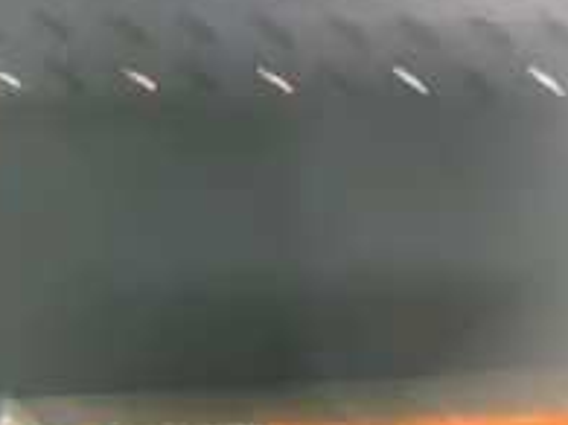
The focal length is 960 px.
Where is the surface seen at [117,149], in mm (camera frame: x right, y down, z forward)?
(-60, -23, 347)

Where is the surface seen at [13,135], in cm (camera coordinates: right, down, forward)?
(-10.0, -2.9, 35.2)

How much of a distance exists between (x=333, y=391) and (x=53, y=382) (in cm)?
8.6

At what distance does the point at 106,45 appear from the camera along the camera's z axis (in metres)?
0.34

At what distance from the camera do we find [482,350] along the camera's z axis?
1.002 ft

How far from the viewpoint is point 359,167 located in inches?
13.48

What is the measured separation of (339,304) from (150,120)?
0.10m

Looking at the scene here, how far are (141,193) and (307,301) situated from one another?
2.79 inches

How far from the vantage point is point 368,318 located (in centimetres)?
31.2

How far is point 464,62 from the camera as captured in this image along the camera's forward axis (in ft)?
1.13

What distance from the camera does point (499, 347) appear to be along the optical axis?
0.31 meters

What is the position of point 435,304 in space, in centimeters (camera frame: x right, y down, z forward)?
(4.9, 2.9, 31.5)

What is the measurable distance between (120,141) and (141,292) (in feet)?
0.21

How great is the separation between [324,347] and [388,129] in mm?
89

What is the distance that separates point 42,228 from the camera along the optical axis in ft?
1.08

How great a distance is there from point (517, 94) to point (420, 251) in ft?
0.25

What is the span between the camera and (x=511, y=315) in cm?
31.1

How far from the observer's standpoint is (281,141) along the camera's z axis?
34.9cm
